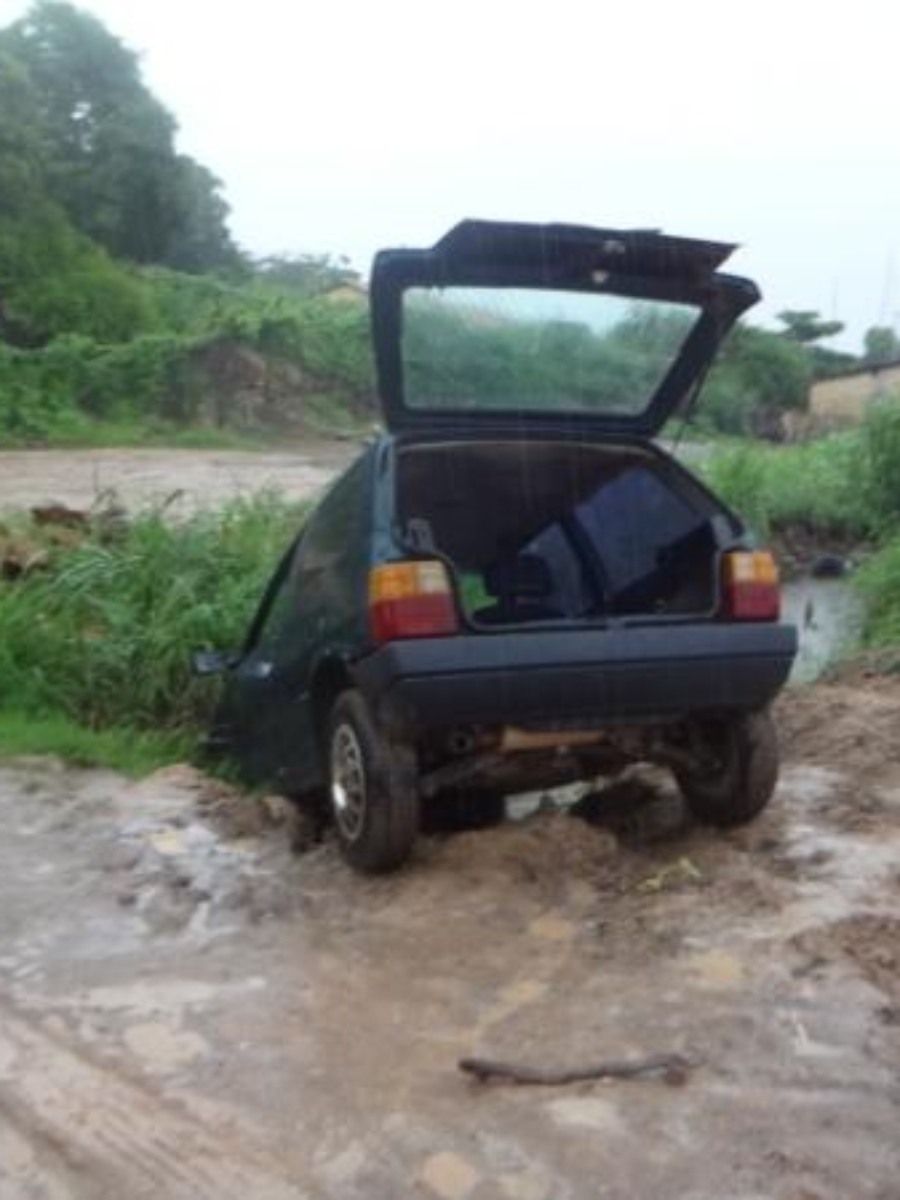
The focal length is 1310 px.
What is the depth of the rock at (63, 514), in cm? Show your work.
Edge pixels: (29, 511), (90, 517)
True span ≈ 42.0 cm
Span in the image = √((90 - 29)² + (517 - 511)²) = 61 px
Depth = focal length · true span / span in the image = 1310 · 42.0 / 61 = 902.0 cm
